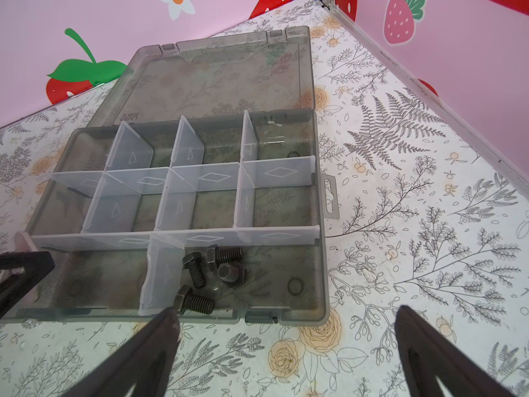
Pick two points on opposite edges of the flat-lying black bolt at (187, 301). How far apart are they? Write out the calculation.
Physical size ≈ 3.5 cm
Endpoints: (176, 295), (209, 314)
Size in pixels = √((209 − 176)² + (314 − 295)²) = 38 px
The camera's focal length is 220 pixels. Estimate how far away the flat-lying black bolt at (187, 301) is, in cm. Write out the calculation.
Depth = focal length × physical size ÷ size in pixels = 220 × 3.5 ÷ 38 = 20.3 cm
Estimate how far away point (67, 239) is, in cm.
21.1
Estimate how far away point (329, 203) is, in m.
0.253
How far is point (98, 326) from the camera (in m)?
0.228
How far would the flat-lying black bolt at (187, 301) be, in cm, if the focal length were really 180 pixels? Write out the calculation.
Depth = focal length × physical size ÷ size in pixels = 180 × 3.5 ÷ 38 = 16.6 cm
